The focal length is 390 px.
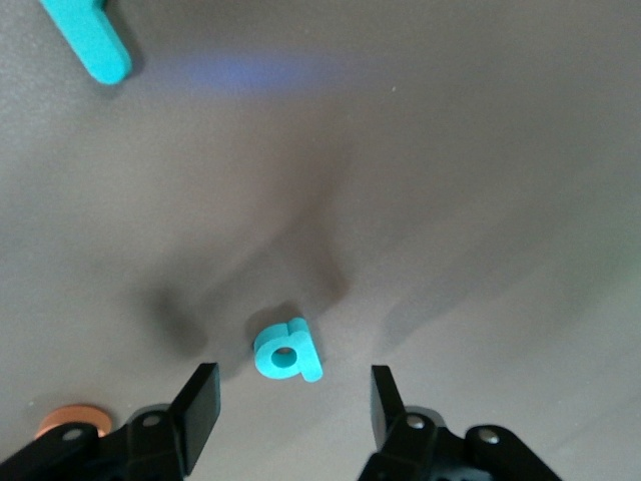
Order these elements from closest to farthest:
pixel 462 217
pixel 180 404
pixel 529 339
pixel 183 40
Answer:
pixel 183 40 → pixel 180 404 → pixel 462 217 → pixel 529 339

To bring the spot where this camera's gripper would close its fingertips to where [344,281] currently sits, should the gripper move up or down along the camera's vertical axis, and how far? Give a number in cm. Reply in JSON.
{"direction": "up", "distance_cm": 4.4}

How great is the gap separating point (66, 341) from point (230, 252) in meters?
0.068

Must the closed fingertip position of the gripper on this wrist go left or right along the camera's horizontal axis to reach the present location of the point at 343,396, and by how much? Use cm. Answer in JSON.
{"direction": "right", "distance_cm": 2.1}

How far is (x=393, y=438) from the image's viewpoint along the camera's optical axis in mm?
104

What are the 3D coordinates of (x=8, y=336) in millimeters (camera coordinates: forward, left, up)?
(132, 108, -32)

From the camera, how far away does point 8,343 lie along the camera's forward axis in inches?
5.25

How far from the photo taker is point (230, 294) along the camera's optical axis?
0.144 metres

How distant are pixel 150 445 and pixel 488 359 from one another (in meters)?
0.166

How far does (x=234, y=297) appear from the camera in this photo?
0.146 meters

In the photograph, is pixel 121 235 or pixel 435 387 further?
pixel 435 387

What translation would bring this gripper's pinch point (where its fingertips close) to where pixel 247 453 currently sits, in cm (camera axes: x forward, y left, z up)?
(3.2, 2.7, -4.8)

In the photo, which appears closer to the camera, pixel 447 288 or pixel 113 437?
pixel 113 437

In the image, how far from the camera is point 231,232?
132mm

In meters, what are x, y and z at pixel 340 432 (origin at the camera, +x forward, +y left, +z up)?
(0.204, -0.009, -0.101)

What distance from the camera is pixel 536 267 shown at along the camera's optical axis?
0.175 metres

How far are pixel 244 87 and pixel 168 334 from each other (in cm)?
9.5

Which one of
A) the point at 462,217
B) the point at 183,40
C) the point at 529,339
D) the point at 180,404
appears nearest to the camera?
the point at 183,40

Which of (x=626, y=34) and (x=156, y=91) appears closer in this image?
(x=156, y=91)

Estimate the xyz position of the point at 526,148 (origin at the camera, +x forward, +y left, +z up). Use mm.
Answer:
(142, -75, 34)

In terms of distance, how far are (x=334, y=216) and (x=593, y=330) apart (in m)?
0.172

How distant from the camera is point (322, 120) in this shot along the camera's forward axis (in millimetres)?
120

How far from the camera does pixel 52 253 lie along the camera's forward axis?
12.1cm

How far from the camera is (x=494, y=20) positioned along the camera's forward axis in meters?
0.116

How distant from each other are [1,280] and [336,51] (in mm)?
125

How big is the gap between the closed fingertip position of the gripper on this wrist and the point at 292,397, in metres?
0.022

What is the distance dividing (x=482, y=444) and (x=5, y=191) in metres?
0.149
